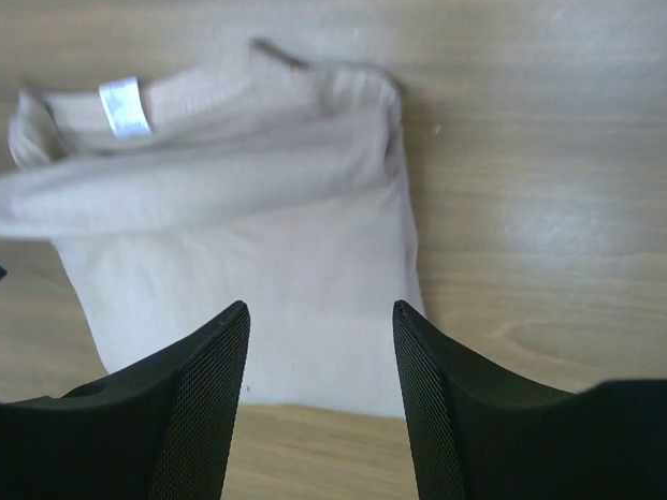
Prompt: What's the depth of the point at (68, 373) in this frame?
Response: ~0.401 m.

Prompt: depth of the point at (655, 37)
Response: ~0.177 m.

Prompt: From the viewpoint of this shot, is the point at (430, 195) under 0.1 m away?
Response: No.

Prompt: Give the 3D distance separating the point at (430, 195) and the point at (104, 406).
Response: ~0.200 m.

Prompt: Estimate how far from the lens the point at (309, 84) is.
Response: ~0.225 m.

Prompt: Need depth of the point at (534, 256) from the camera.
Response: ~0.230 m.

